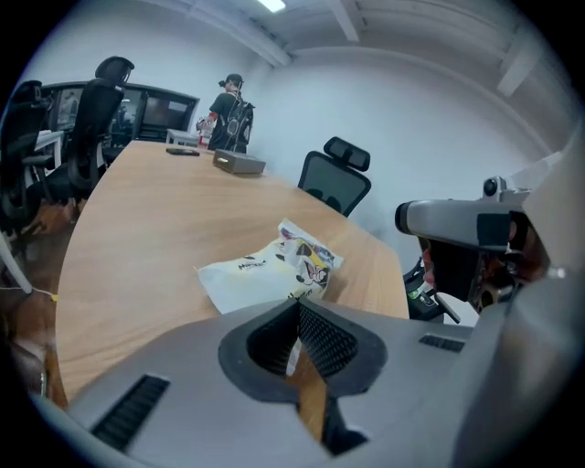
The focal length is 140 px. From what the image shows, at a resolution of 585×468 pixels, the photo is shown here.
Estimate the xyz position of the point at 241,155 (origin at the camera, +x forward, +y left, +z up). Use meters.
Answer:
(0.525, 0.223, 0.327)

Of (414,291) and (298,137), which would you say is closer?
(414,291)

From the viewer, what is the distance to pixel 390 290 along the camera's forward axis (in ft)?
0.849

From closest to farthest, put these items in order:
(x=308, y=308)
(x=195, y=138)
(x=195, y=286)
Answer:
(x=308, y=308), (x=195, y=286), (x=195, y=138)

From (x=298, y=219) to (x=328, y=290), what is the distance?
0.215m

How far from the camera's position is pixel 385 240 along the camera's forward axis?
1207 millimetres

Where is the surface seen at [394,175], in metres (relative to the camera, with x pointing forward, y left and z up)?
(1.071, -0.937, 0.529)

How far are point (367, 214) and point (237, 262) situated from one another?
140.6 cm

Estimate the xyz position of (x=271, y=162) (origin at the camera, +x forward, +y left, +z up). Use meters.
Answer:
(1.888, 0.338, 1.034)

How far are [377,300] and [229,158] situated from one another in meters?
0.614

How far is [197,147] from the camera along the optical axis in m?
0.646

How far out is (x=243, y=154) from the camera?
581 mm

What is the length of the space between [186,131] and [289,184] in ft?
8.692

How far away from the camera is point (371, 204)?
4.061 ft

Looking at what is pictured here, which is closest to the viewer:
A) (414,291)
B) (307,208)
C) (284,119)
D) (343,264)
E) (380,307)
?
(380,307)

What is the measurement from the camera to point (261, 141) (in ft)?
6.316

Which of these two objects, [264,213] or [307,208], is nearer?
[264,213]

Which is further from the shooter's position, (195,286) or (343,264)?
(343,264)

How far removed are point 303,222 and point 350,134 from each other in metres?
1.439

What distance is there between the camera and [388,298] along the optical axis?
0.754 feet

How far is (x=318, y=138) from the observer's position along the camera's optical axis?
1427 millimetres

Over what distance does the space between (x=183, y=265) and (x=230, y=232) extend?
0.091 m

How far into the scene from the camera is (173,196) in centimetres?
20.8
